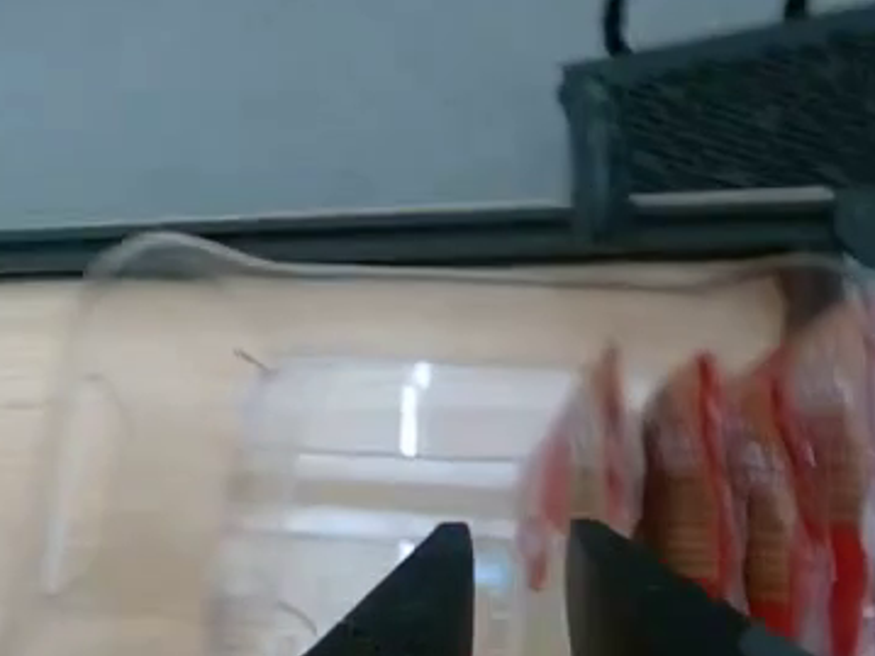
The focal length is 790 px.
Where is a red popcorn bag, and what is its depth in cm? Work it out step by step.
Pixel: (690, 520)
Opposite edges: (644, 483), (730, 480)
Size in pixels = √((730 − 644)² + (483 − 480)²) = 86 px
Physical size ≈ 1.6 cm
Depth = focal length × physical size ÷ size in pixels = 790 × 1.6 ÷ 86 = 14.7 cm
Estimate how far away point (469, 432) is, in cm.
32.6
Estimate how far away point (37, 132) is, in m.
0.41
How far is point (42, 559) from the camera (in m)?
0.35
